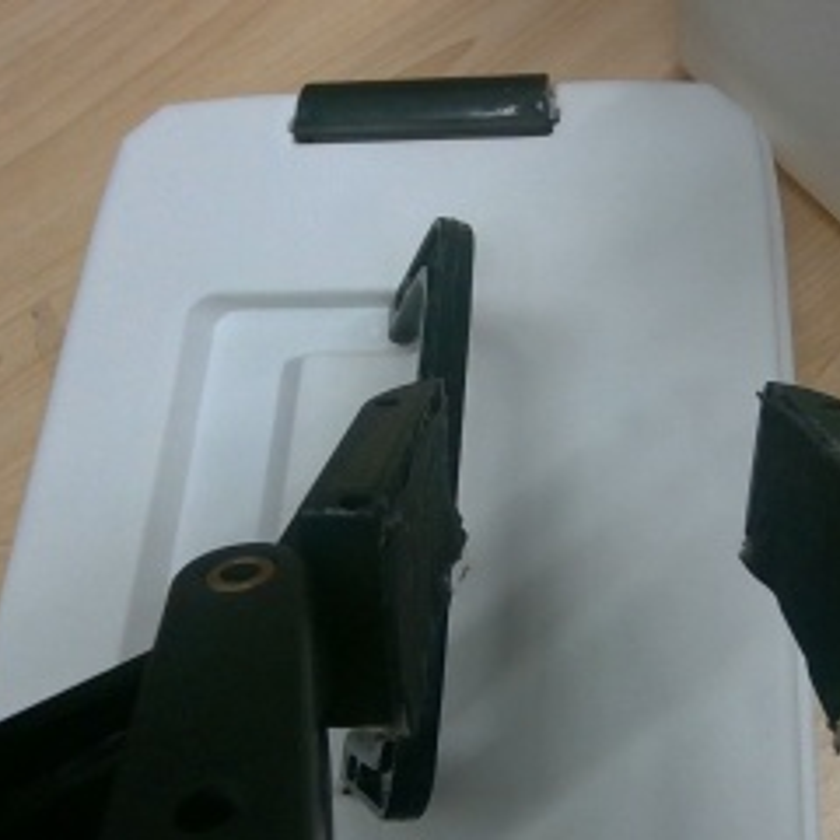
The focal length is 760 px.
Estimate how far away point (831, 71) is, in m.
0.167
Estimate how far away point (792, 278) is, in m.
0.201
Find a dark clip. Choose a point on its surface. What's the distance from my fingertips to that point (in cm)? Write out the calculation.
Where the fingertips would meet: pixel (595, 471), depth ≈ 11.4 cm
Dark clip: pixel (421, 110), depth ≈ 19.5 cm
Ahead = object depth - fingertip depth = 19.5 - 11.4 = 8.1 cm
Right of the fingertips ≈ -3.8 cm
Down from the fingertips ≈ -8.7 cm
Total distance = sqrt(ahead^2 + right^2 + down^2) = sqrt(8.1^2 + (-3.8)^2 + (-8.7)^2) = 12.5 cm
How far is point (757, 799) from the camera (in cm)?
14.5
